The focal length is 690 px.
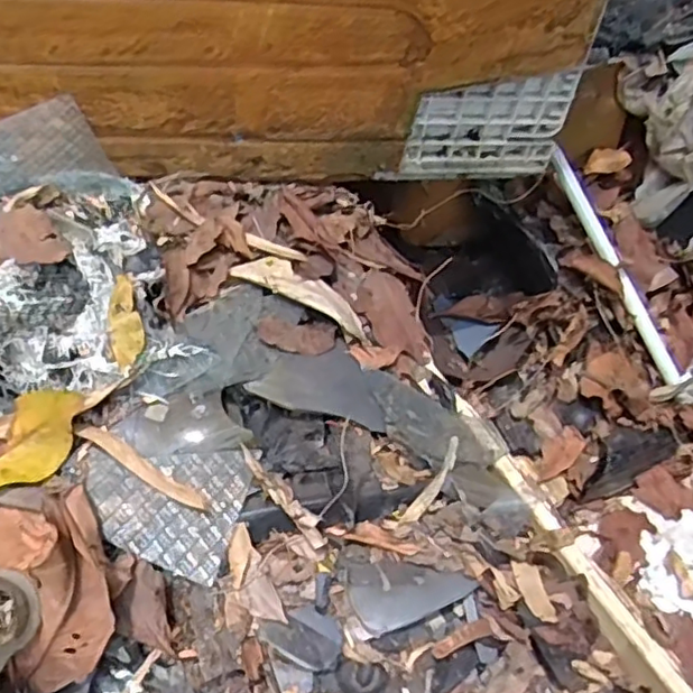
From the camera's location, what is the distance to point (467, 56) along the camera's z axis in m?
0.811

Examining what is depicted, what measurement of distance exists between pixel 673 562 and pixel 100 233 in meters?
0.953

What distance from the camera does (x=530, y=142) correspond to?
3.028 ft

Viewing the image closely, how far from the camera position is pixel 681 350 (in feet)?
3.915

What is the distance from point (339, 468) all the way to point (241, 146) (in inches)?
16.40

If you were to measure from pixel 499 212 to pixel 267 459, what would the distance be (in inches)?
27.90

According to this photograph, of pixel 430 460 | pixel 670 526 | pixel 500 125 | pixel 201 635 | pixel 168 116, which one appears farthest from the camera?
pixel 670 526

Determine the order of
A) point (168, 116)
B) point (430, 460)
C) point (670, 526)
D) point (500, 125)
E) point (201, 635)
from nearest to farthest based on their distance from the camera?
point (201, 635)
point (430, 460)
point (168, 116)
point (500, 125)
point (670, 526)

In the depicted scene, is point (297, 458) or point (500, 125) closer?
point (297, 458)

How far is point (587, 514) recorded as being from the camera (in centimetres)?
111.3

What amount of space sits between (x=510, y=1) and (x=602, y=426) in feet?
2.201

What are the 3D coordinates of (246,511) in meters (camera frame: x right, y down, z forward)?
(-0.092, 0.151, 0.629)

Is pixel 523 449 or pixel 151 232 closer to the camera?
pixel 151 232

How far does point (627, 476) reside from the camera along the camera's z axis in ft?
3.700

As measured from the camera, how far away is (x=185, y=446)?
0.647 metres

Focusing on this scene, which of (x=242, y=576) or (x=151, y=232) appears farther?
(x=151, y=232)

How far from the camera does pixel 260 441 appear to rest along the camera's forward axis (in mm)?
662

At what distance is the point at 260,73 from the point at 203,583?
1.756ft

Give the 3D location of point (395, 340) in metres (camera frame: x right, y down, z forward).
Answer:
(0.054, -0.007, 0.772)

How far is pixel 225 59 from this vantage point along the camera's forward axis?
750 millimetres

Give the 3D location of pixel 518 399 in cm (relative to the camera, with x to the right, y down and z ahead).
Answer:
(28.9, 9.0, 117.4)

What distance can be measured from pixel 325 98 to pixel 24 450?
19.88 inches

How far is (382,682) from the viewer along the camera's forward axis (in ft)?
1.912
